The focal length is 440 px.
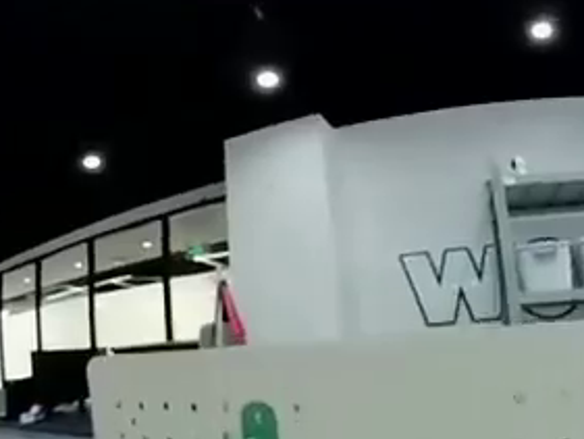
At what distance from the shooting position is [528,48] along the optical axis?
2519 millimetres

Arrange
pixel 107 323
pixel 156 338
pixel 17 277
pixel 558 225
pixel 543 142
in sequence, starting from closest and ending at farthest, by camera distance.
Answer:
pixel 558 225
pixel 543 142
pixel 156 338
pixel 107 323
pixel 17 277

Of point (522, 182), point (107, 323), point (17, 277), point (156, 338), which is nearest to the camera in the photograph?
point (522, 182)

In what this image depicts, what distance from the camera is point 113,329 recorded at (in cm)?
399.2

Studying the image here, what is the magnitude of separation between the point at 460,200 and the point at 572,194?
74.2 cm

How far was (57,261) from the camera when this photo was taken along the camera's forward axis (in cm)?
452.3

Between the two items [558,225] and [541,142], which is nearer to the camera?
[558,225]

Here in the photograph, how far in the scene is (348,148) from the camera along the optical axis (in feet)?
9.88

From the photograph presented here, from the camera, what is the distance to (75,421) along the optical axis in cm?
215.4

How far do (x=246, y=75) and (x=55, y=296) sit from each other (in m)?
3.27

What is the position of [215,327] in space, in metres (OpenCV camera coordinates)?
(-0.474, 0.654, 2.608)

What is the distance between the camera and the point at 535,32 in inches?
85.00

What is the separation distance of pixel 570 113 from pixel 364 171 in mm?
1498

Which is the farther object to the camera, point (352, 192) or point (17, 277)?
point (17, 277)

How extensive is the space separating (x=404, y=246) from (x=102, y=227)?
3156mm

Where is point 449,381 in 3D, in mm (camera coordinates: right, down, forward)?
(85, 82, 210)

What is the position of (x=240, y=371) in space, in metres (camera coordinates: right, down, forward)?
(-0.033, 0.094, 0.262)

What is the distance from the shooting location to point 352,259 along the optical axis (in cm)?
278.7

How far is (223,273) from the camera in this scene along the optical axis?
2836mm

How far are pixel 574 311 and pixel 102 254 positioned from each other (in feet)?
13.78

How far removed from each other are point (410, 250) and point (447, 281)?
0.992 feet

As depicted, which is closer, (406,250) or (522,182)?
(522,182)

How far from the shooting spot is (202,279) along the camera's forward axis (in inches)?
146.60
